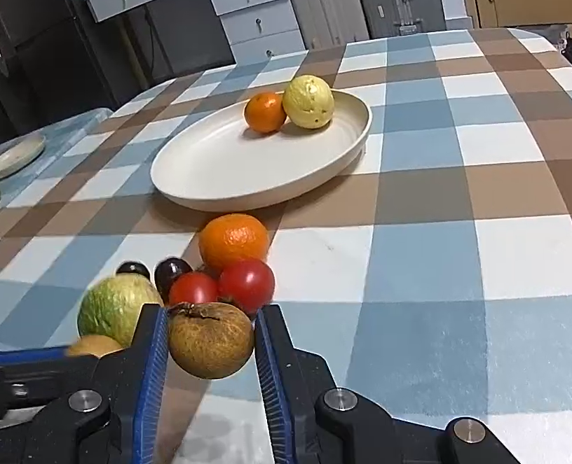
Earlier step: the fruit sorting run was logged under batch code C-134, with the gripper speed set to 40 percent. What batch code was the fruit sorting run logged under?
C-134
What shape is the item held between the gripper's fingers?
Round, like a ball
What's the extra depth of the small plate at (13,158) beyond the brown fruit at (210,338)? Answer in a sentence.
The distance from the camera to the small plate at (13,158) minus the distance to the brown fruit at (210,338) comes out to 32.7 in.
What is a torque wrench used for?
A torque wrench is used to tighten a bolt or nut to a set amount of turning force.
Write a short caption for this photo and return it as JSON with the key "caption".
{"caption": "A gripper holds a piece of fruit over a checked tablecloth, with more produce and a plate nearby."}
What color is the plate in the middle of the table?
The plate is white.
